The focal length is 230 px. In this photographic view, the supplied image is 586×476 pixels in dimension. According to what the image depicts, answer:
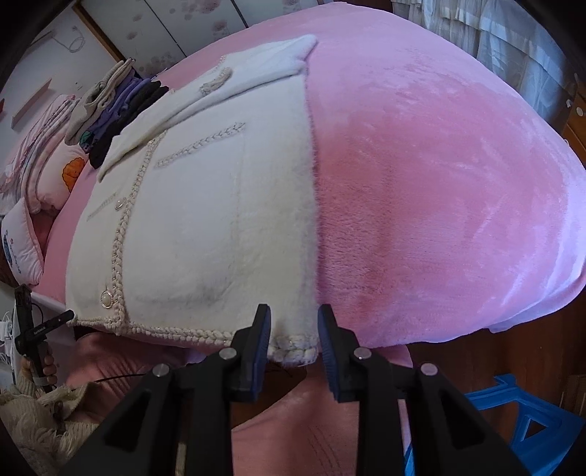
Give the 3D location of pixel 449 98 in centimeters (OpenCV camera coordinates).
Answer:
(16.1, -15.9, 14.8)

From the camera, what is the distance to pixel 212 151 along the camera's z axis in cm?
21.3

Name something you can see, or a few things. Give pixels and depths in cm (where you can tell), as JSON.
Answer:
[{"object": "cartoon-print pillow", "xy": [62, 171]}, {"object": "cream fleece jacket", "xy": [220, 205], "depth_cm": 18.1}, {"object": "blue plastic stool", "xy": [512, 413]}, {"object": "pink plush blanket", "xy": [439, 183], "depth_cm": 13.0}]

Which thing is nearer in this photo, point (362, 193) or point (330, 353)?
point (330, 353)

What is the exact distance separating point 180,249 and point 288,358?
5.15 inches

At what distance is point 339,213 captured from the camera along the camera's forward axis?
0.15 metres

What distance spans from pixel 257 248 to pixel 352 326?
8.5cm

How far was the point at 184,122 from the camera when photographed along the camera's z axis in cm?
28.4

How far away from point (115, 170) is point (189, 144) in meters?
0.27

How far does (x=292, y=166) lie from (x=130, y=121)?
26.14 inches

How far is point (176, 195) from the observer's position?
206 millimetres

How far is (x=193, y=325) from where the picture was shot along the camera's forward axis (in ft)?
0.56

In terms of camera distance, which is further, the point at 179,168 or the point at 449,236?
the point at 179,168

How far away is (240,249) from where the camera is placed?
16.2cm

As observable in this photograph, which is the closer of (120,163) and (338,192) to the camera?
(338,192)

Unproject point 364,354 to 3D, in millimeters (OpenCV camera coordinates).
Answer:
(27, 39, 76)

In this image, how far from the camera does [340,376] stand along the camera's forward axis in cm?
7.0

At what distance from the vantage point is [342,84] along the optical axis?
206mm
